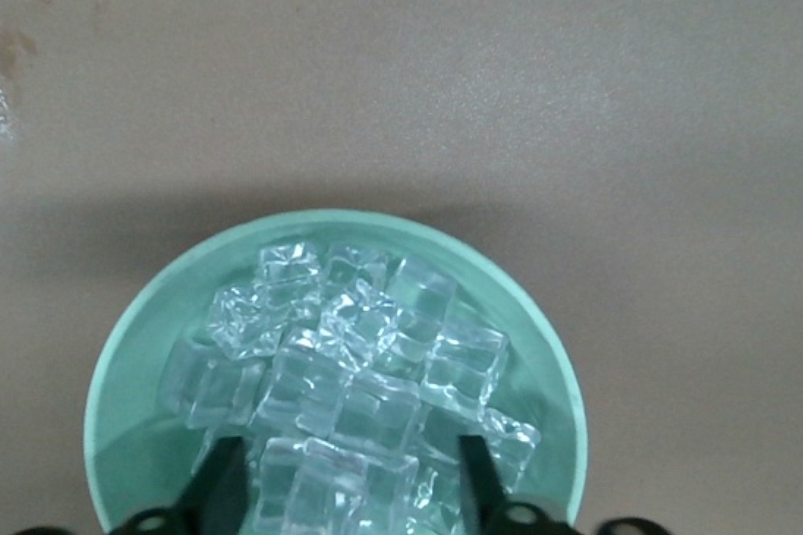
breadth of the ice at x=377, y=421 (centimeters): 2.4
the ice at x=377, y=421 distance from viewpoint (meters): 0.182
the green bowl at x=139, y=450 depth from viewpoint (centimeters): 17.0
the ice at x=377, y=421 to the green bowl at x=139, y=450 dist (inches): 2.9
